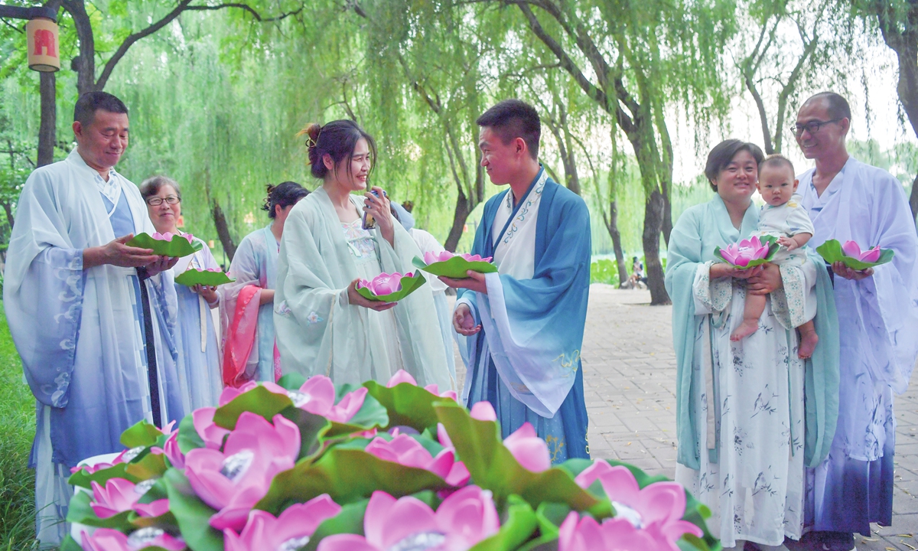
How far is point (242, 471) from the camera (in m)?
0.693
